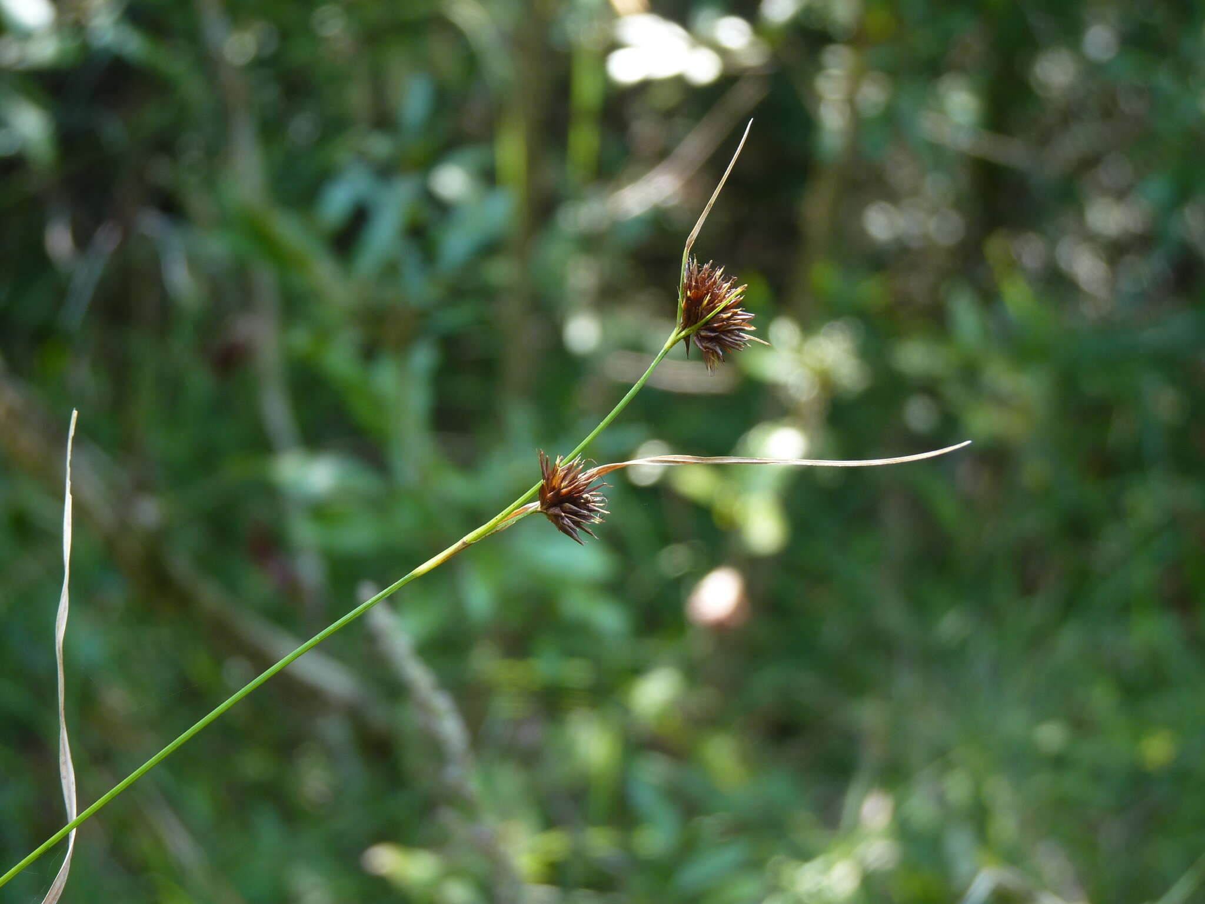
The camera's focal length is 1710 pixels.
<question>Depth of the pale dry leaf blade at pixel (782,462) from the viewer? In centimetres, please. Format: JSON</question>
<answer>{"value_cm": 21.6}</answer>
<question>What is the direct line distance between the spiky brown floret at pixel (725,315) and the pale dry leaf blade at pixel (782,462)? In centimetres, please. Format: JSON</question>
<answer>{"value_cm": 2.7}</answer>
<question>Depth reading at the spiky brown floret at pixel (725,315)? In centimetres, please. Format: JSON</question>
<answer>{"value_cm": 23.4}</answer>
<question>Depth to the spot at (691,310), please. In centimetres, please. Format: JSON</question>
<answer>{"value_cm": 23.2}</answer>
